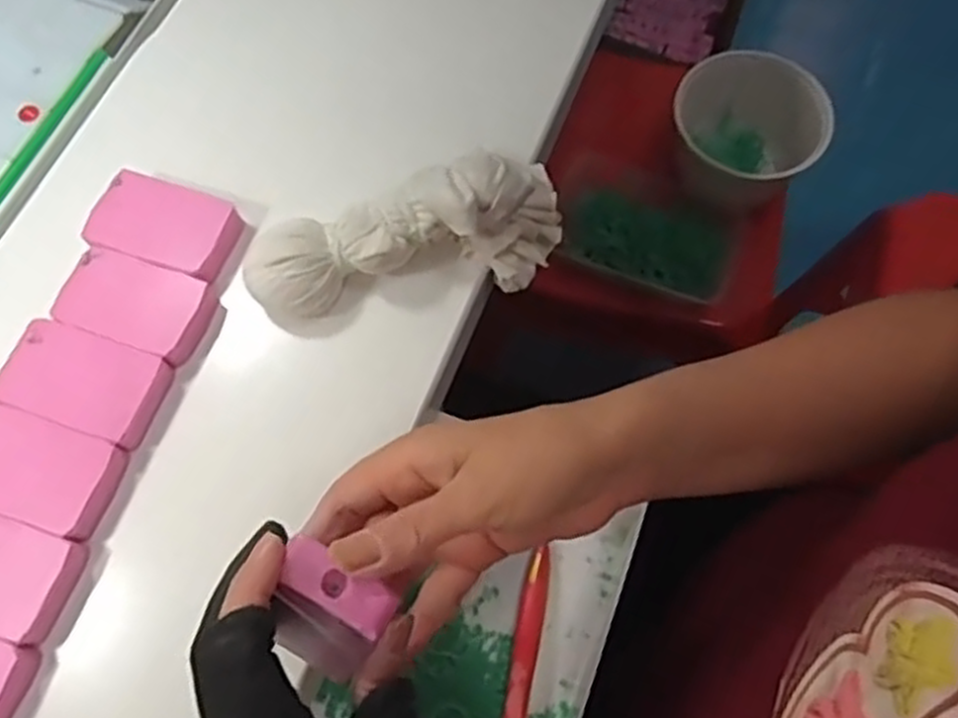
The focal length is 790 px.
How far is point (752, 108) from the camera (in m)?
0.665
